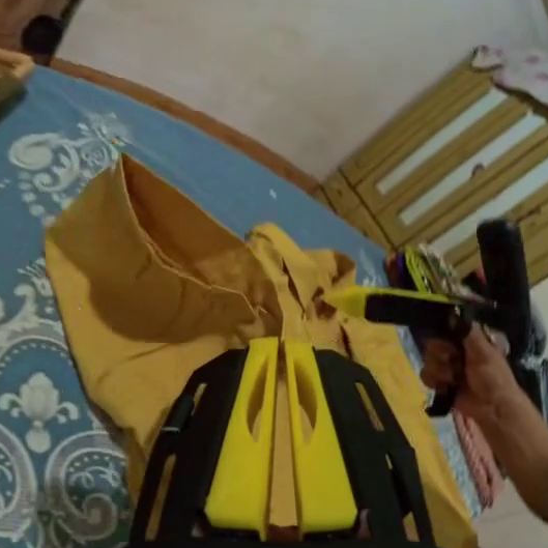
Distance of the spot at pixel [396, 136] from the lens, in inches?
106.2 in
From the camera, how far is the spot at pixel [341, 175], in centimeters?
311.6 cm
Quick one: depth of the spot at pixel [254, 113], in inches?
99.4 in
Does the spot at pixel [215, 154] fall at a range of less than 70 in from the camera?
yes
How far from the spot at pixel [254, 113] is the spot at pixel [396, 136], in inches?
54.6 in
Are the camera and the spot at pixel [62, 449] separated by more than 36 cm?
no
